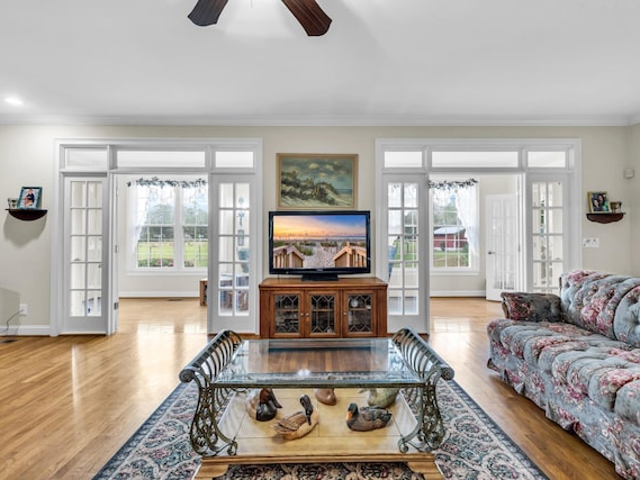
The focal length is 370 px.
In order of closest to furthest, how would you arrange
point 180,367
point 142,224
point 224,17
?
point 224,17
point 180,367
point 142,224

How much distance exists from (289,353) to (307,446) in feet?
2.54

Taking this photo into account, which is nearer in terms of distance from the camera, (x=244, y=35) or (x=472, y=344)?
(x=244, y=35)

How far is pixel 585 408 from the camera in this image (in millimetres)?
1989

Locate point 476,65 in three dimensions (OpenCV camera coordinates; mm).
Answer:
(1299, -1449, 3073)

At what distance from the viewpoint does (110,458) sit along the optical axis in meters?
1.94

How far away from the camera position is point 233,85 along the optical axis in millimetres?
3452

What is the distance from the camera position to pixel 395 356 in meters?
2.32

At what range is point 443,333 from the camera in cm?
444

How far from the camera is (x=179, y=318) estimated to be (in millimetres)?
5317

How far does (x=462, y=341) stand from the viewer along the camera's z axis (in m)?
4.10

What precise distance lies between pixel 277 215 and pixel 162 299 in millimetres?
3943

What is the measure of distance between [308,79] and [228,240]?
207 centimetres

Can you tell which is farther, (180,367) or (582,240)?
(582,240)

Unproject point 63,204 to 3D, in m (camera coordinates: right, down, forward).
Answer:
(-3.01, -0.42, 4.33)

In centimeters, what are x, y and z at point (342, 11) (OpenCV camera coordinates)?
(14, -143, 231)

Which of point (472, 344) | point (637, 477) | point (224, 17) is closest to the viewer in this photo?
point (637, 477)

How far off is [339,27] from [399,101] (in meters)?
1.53

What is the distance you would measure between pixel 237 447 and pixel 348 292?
2.31 m

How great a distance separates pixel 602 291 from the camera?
2.74 m

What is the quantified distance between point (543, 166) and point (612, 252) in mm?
1270

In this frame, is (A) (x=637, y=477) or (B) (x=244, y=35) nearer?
(A) (x=637, y=477)

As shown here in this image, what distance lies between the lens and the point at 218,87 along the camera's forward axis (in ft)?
11.4
